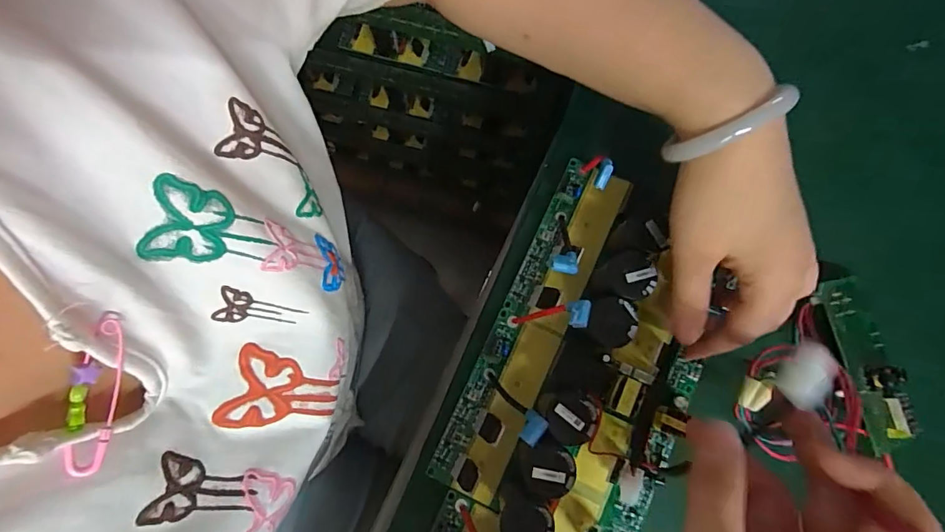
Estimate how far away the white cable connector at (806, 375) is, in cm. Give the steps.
Endpoints: (830, 350), (786, 398)
Actual size ≈ 2.5 cm
Size in pixels = √((830 - 786)² + (398 - 350)²) = 65 px
Focal length ≈ 470 px
Distance from the camera = focal length · actual size / size in pixels = 470 · 2.5 / 65 = 18.1 cm
